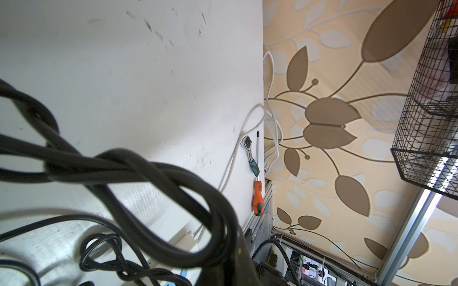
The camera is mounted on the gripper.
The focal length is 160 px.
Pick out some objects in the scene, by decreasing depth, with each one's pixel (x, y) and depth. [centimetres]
white cable: [277, 125], 55.8 cm
orange screwdriver: [258, 201], 49.5 cm
green handled ratchet wrench: [246, 143], 38.4 cm
white cable: [227, 173], 36.2 cm
black cable: [127, 270], 17.2 cm

